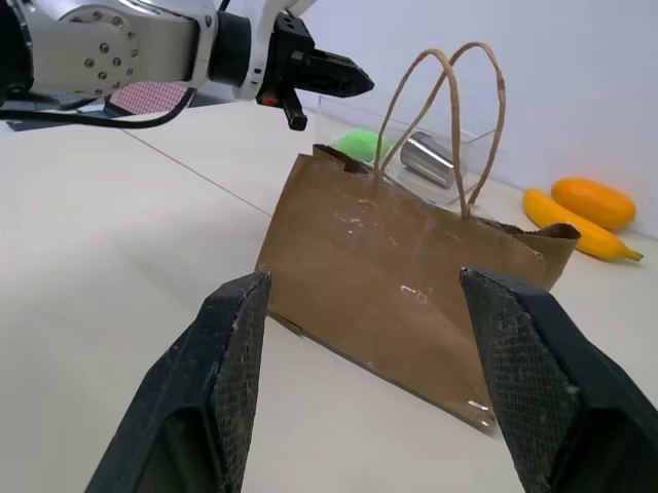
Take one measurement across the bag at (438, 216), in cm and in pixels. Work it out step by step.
Real size ≈ 19.1 cm
Endpoints: (306, 155), (561, 273)
Size in pixels = sqrt((561 - 306)^2 + (273 - 155)^2) = 281 px
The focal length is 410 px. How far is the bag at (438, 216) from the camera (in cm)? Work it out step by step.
Distance = focal length * real size / size in pixels = 410 * 19.1 / 281 = 27.9 cm
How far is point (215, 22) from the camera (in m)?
0.269
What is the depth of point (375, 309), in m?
0.293
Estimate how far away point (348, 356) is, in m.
0.313
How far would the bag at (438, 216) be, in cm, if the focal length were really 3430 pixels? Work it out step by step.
Distance = focal length * real size / size in pixels = 3430 * 19.1 / 281 = 233.1 cm
